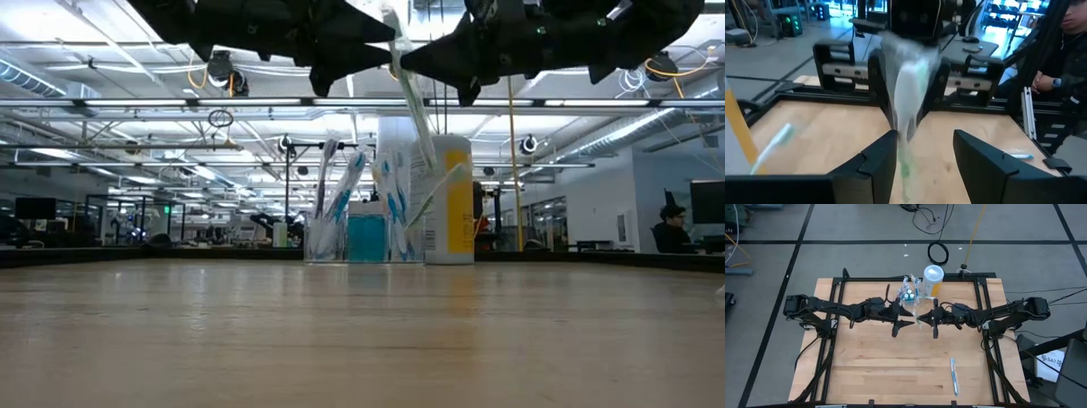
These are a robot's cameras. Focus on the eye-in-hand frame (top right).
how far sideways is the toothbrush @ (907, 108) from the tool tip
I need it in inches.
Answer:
0.4 in left, approximately.
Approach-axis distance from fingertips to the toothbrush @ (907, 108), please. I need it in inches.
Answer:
About 0.4 in along the axis.
